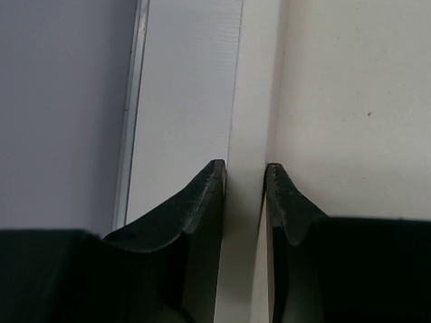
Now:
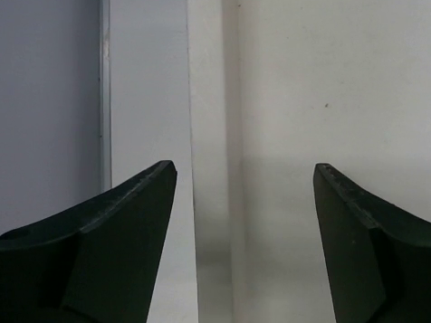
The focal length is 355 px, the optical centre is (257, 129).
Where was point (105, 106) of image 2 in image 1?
[133, 80]
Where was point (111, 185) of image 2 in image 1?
[129, 158]
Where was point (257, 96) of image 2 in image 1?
[298, 94]
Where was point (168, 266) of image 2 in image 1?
hidden
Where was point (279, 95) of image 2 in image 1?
[321, 96]
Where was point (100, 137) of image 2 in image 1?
[123, 109]
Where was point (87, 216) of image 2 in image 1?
on the gripper
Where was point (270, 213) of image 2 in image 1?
hidden
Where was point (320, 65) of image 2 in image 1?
[368, 71]
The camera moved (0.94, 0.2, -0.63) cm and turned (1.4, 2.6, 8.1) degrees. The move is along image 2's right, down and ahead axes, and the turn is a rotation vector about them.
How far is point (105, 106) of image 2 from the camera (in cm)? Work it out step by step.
Same point in image 1: (133, 80)
Lens distortion: small
Without the rotation = (133, 80) rotated by (-1.4, -2.6, -8.1) degrees = (110, 107)
Parallax in x = 110 − 105 = 5 px, too small to triangulate
Estimated depth ≈ 43.9 cm
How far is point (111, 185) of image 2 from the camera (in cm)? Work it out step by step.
Same point in image 1: (129, 158)
Lens distortion: small
Without the rotation = (129, 158) rotated by (-1.4, -2.6, -8.1) degrees = (116, 187)
Parallax in x = 116 − 111 = 5 px, too small to triangulate
Estimated depth ≈ 43.8 cm
